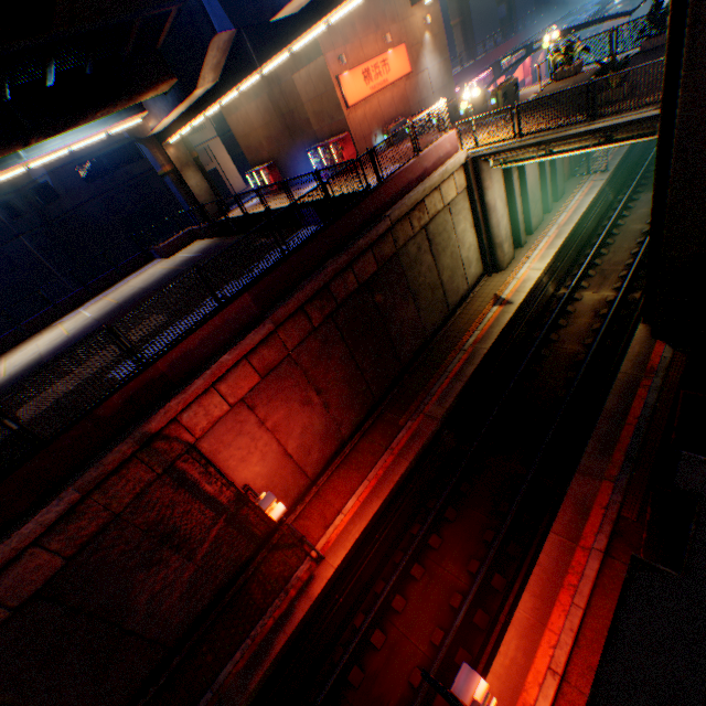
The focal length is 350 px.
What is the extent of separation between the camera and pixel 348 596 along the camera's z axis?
10.7 m

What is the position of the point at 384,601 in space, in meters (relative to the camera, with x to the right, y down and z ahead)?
(0.92, 7.25, 10.28)

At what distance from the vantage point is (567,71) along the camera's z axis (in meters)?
17.9

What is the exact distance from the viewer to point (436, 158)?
14734 mm

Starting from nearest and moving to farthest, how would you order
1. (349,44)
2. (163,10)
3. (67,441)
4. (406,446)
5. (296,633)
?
(67,441) < (296,633) < (406,446) < (163,10) < (349,44)

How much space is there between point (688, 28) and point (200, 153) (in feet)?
138

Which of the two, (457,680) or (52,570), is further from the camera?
(52,570)

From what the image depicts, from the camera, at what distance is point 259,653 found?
957 cm

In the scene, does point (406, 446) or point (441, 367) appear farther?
point (441, 367)

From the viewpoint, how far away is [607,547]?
329 inches

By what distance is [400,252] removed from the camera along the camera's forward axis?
45.9 feet

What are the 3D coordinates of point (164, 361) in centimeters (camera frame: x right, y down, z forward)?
(-473, 21, 888)

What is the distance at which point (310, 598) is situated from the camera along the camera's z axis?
33.2ft

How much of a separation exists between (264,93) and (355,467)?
2457cm

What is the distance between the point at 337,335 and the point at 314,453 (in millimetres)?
4332

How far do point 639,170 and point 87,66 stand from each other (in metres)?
31.1

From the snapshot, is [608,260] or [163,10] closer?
[163,10]

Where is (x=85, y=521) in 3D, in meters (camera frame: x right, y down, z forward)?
(-6.16, 3.87, 8.12)

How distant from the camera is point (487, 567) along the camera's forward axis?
32.5 feet

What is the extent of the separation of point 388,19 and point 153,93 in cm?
1480

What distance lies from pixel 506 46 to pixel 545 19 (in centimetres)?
1111

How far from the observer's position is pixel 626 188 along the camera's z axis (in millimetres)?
22453

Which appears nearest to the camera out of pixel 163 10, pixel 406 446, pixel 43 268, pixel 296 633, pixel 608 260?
pixel 296 633
